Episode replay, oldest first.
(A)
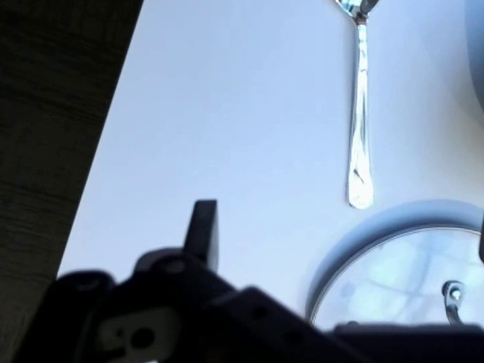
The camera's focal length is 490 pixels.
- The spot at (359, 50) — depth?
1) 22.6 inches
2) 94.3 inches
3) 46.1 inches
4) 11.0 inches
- 4) 11.0 inches
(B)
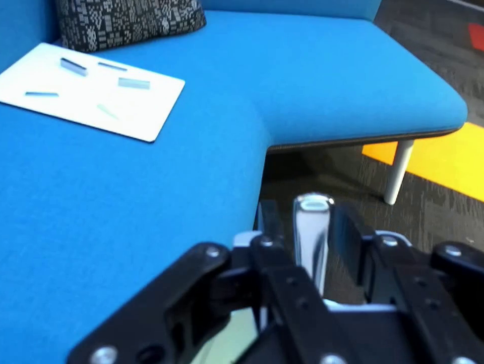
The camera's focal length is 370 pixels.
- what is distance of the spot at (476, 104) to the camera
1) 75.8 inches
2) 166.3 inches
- 1) 75.8 inches
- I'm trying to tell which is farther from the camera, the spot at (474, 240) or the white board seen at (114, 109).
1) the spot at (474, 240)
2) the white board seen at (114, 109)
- 1) the spot at (474, 240)
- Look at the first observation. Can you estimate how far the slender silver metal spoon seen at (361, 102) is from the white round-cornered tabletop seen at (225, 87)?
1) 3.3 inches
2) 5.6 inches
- 1) 3.3 inches
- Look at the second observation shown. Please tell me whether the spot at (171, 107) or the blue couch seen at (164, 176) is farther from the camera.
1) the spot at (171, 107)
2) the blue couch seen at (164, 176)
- 1) the spot at (171, 107)
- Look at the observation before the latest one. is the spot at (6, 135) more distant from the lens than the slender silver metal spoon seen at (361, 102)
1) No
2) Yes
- 2) Yes
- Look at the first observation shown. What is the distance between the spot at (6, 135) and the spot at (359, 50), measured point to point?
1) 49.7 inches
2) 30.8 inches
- 2) 30.8 inches
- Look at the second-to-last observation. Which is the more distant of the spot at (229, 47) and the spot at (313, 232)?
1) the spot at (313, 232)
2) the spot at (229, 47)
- 1) the spot at (313, 232)
